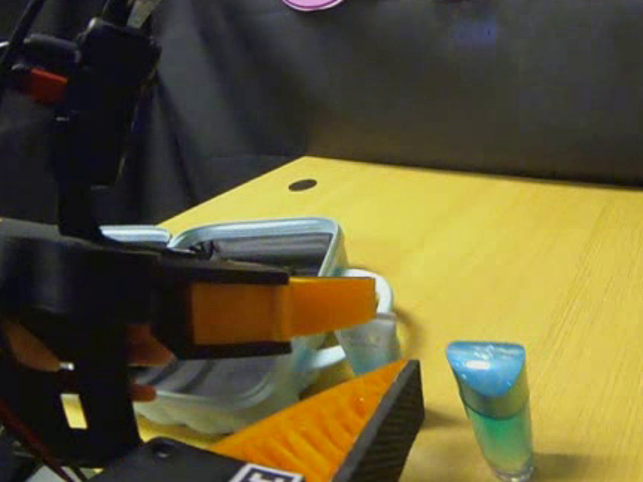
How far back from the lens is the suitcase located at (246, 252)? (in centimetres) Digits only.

61.5

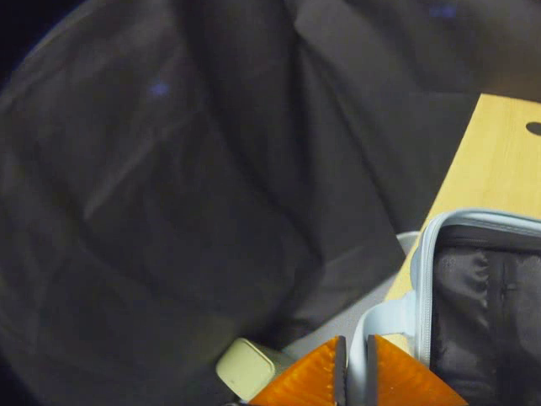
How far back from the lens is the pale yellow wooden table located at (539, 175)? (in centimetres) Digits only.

19.2

